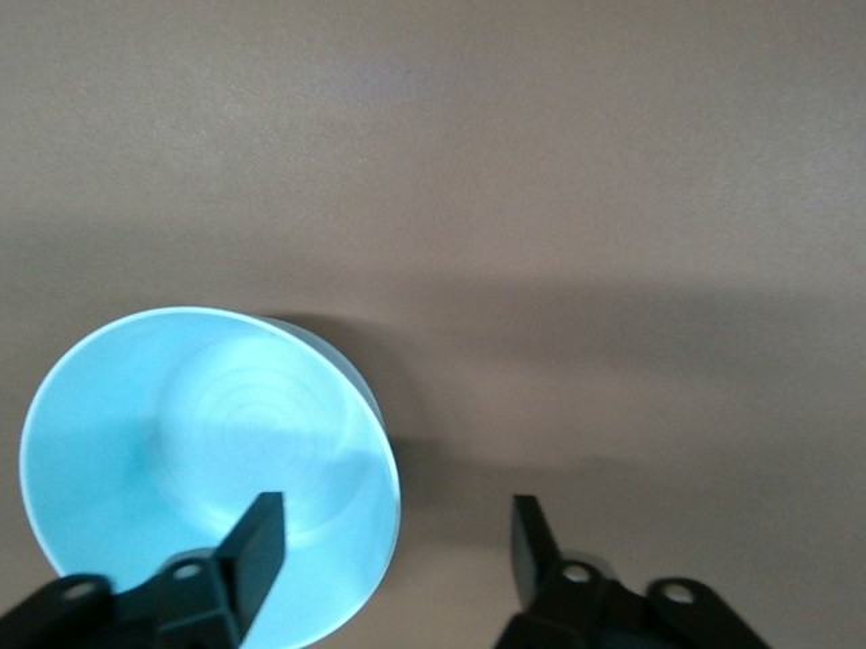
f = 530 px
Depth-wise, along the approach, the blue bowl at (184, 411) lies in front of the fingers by 3.4 centimeters.
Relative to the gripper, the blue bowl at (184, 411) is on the left.
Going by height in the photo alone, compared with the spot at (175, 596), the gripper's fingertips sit higher.
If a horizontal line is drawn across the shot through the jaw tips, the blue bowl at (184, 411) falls above it.
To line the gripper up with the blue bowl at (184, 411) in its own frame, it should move 8.3 centimeters to the left and 2.4 centimeters up.
